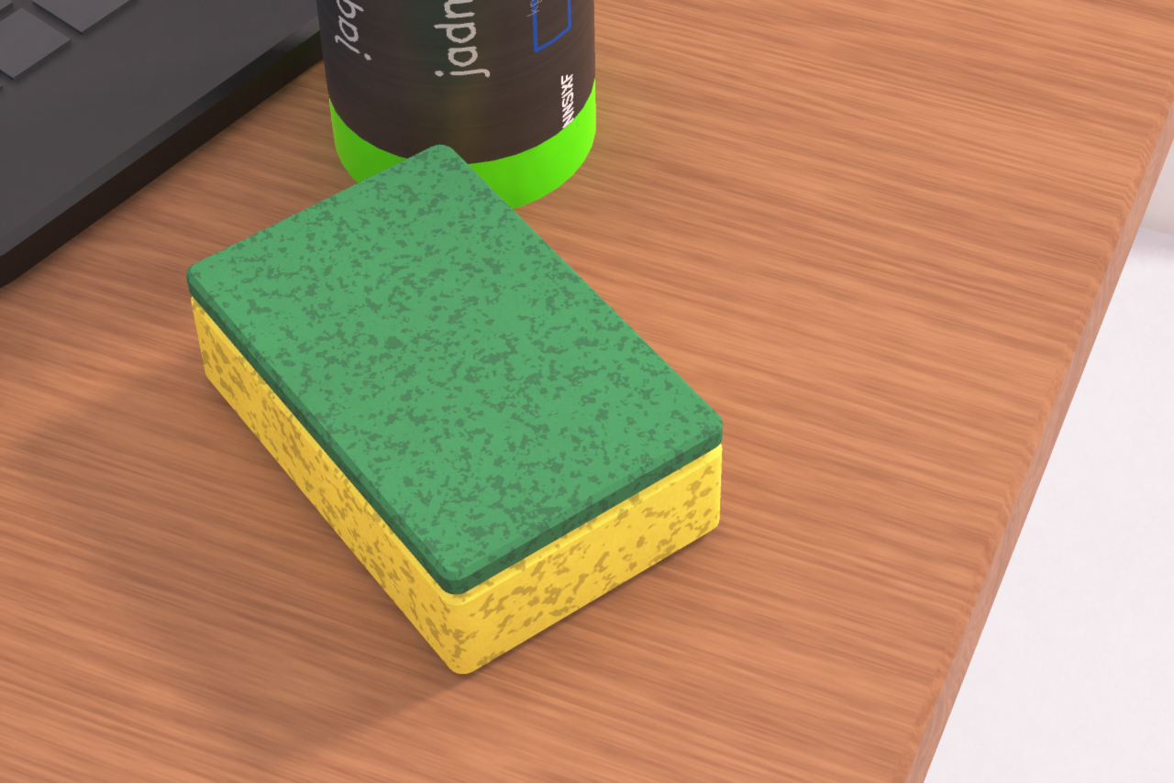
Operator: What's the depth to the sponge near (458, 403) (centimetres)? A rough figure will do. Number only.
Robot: 44
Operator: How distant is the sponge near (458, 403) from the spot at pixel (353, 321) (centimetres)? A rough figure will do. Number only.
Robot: 3
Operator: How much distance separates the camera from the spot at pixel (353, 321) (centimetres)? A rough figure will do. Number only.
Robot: 46
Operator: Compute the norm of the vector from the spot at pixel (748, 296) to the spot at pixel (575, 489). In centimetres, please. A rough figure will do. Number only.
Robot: 9
